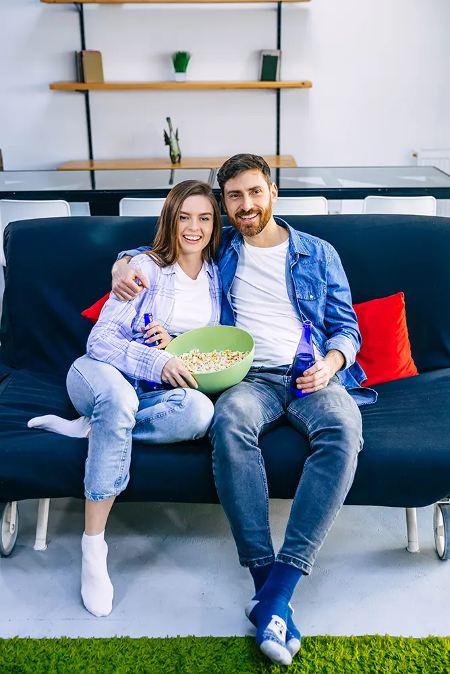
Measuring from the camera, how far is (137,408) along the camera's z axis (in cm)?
193

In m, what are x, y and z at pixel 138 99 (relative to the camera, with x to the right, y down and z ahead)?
(-0.67, -1.85, 5.45)

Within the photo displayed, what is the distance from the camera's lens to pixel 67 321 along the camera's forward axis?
244 cm

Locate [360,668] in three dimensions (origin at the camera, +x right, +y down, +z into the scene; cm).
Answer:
(32, 78, 164)

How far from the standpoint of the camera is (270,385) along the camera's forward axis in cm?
209

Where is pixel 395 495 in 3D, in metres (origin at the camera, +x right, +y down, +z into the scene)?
(0.46, 0.42, 1.88)

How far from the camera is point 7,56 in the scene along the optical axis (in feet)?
17.6

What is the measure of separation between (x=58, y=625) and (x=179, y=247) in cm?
114

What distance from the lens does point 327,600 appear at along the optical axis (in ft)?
6.20

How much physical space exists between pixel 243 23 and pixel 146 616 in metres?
4.64

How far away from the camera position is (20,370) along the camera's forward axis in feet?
8.02

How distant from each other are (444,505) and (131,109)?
14.3ft

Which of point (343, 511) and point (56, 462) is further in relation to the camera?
point (343, 511)

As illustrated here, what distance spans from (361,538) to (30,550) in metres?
1.01

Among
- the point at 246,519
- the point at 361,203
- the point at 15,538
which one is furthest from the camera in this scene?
the point at 361,203

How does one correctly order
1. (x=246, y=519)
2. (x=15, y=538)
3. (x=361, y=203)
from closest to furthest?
(x=246, y=519)
(x=15, y=538)
(x=361, y=203)

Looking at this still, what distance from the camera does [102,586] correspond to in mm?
1851

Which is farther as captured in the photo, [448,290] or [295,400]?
[448,290]

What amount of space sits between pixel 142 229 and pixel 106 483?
1.00 m

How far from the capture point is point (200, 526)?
2225 mm

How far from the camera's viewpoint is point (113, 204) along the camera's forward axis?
3.53 meters

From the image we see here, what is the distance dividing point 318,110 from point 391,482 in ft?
13.9

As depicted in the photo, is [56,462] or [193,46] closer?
[56,462]
